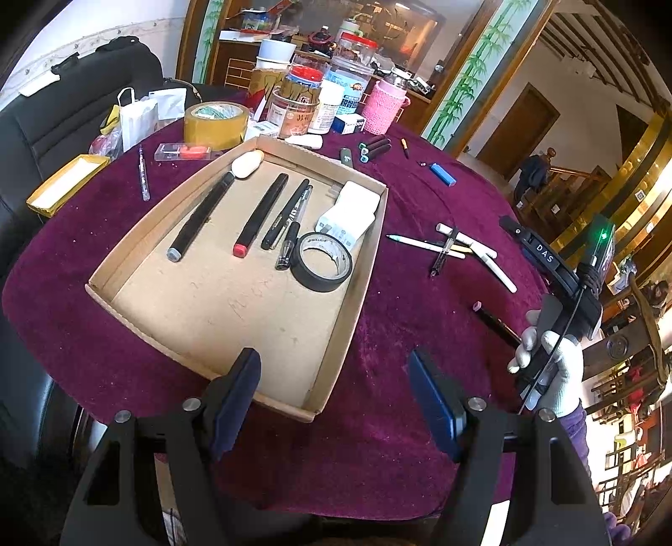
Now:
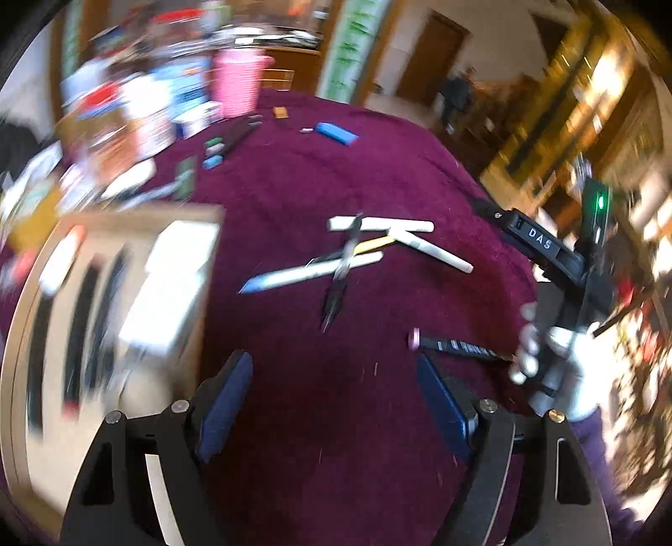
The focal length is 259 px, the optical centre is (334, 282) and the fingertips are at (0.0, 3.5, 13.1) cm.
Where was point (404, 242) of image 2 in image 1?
[478, 256]
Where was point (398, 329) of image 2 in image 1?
[467, 299]
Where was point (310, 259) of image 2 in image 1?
[424, 240]
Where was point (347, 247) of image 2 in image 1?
[448, 241]
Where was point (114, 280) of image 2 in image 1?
[304, 192]
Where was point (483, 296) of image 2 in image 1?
[519, 310]
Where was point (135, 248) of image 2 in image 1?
[313, 183]
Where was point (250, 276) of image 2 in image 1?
[391, 233]
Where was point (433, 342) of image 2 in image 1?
[487, 314]
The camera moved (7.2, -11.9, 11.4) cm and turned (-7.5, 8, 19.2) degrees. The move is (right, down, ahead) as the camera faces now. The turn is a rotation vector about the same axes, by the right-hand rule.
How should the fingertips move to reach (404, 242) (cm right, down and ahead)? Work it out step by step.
Same point in image 1: (478, 256)
Lens distortion: too large to triangulate
Estimated depth ≈ 28.9 cm
Right of the camera ≈ 8.1 cm
Down from the camera ≈ -4.6 cm
Offset = (right, down, depth) - fingertips = (8.1, -4.6, 28.9) - (0.0, 3.5, 13.1) = (8.1, -8.1, 15.8) cm
Between the fingers? no
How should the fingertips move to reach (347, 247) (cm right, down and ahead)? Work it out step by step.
Same point in image 1: (448, 241)
Lens distortion: too large to triangulate
Estimated depth ≈ 25.6 cm
Right of the camera = (x - centre x) × depth / focal length = (347 - 334) × 25.6 / 259 = 1.3 cm
Down from the camera = (y - centre y) × depth / focal length = (247 - 282) × 25.6 / 259 = -3.5 cm
Offset = (right, down, depth) - fingertips = (1.3, -3.5, 25.6) - (0.0, 3.5, 13.1) = (1.3, -7.0, 12.5) cm
Between the fingers? no
